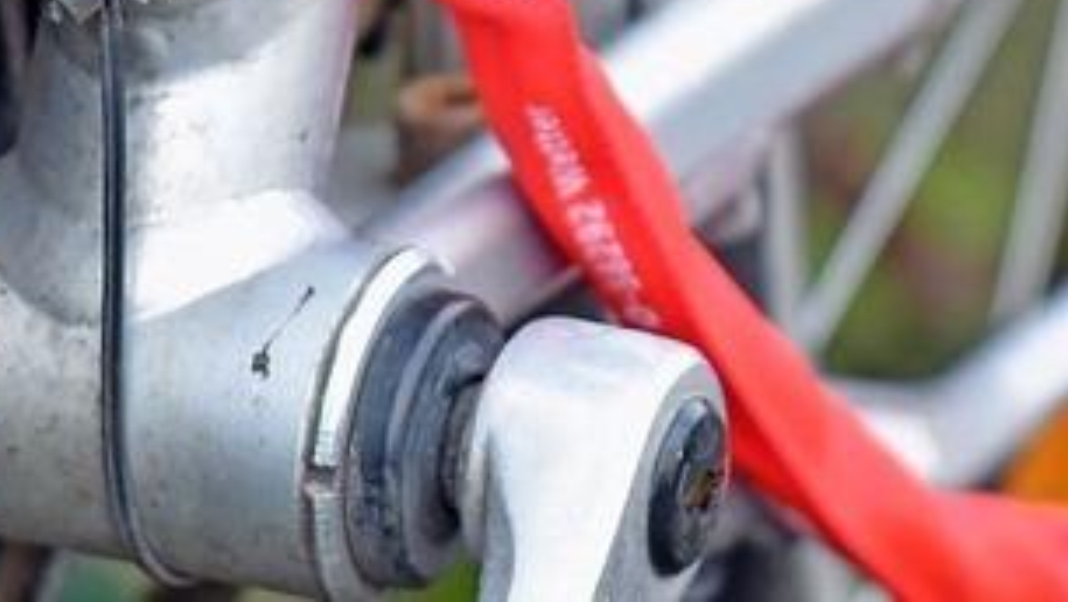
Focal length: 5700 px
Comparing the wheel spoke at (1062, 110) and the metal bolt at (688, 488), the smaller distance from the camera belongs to the metal bolt.
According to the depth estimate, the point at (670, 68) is 87.8 cm from the camera.
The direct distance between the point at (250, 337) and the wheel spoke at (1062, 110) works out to 52.9 cm.
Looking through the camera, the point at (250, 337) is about 77.5 cm away.
